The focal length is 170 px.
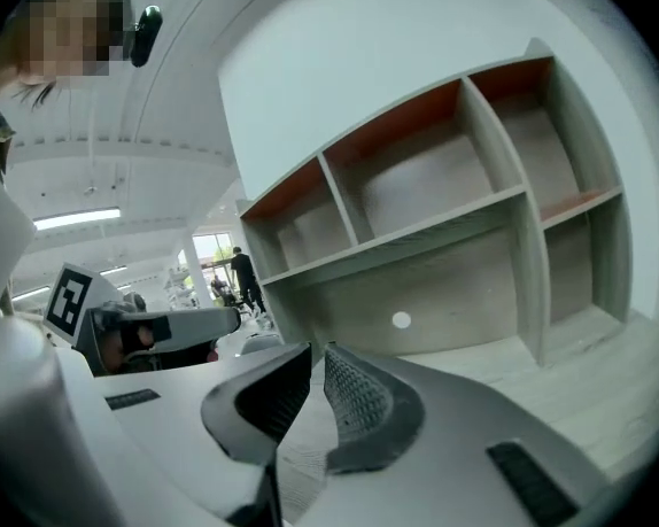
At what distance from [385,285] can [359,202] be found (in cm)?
22.4

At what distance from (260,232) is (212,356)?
43.6 centimetres

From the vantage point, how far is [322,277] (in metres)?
0.518

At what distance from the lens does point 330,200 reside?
471 mm

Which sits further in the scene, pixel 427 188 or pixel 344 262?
pixel 344 262

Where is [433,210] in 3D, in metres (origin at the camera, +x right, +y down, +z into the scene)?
(0.239, -0.118, 0.355)

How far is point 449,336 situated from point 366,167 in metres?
0.489

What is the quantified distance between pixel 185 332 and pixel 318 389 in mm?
447

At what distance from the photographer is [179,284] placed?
310.4 cm

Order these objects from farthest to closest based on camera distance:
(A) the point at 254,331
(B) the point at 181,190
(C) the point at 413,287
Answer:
(A) the point at 254,331 → (B) the point at 181,190 → (C) the point at 413,287

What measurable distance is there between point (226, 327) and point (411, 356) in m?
0.490

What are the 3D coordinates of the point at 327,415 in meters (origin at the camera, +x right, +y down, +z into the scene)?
(0.000, 0.360, 0.338)

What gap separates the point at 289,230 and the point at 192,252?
3868 millimetres

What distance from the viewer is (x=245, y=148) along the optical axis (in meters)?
0.579

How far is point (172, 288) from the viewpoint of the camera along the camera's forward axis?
298.9cm

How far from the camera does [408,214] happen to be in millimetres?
383

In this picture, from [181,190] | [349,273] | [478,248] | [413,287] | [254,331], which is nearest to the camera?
[478,248]

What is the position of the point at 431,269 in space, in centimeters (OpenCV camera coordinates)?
(24.3, 1.5, 38.5)

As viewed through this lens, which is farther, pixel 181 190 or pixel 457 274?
pixel 181 190

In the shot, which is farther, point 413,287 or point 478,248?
point 413,287

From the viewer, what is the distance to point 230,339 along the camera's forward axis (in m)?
2.926

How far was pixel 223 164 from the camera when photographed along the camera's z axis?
193.0 centimetres

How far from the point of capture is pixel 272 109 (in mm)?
481
